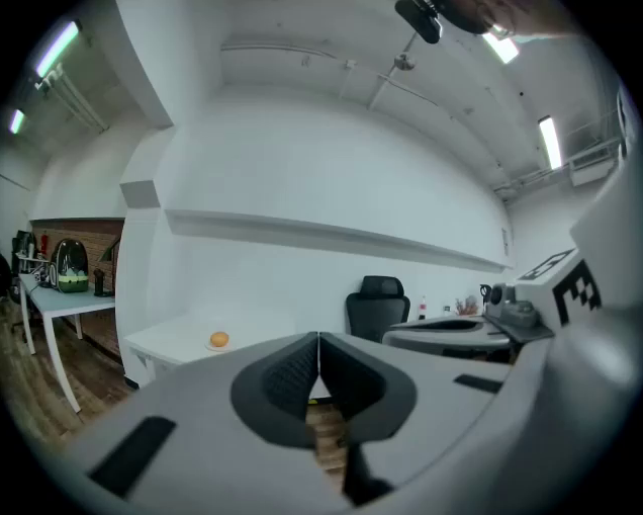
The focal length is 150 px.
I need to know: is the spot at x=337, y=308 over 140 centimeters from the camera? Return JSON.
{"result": false}
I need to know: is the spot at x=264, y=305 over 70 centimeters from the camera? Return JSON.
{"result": true}
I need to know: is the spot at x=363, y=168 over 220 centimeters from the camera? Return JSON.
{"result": false}
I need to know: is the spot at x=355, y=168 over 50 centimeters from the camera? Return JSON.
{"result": true}
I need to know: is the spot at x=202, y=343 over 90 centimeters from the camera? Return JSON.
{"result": false}
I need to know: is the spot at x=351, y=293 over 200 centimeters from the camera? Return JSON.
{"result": false}
